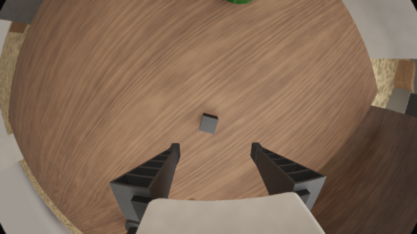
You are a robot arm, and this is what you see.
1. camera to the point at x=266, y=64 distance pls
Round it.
22 centimetres
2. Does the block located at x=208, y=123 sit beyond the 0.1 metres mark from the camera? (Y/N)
Y
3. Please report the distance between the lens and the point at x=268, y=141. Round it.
25 centimetres
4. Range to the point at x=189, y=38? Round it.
21 centimetres
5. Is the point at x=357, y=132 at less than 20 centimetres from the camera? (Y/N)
N
